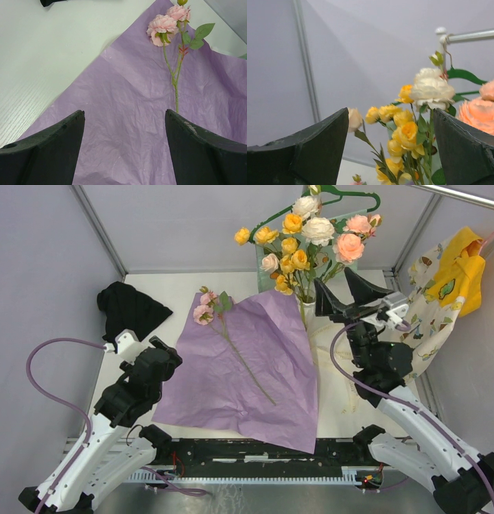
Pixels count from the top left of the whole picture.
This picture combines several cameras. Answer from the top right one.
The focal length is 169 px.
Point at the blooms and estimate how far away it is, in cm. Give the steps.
Pixel: (430, 89)
Edges: (411, 88), (453, 88)
Size in the image = 453 - 411 = 42 px
Physical size: about 6.9 cm
Depth = focal length * physical size / size in the image = 169 * 6.9 / 42 = 27.8 cm
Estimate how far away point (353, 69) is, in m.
0.790
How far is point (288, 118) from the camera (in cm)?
82.3
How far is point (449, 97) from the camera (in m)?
0.272
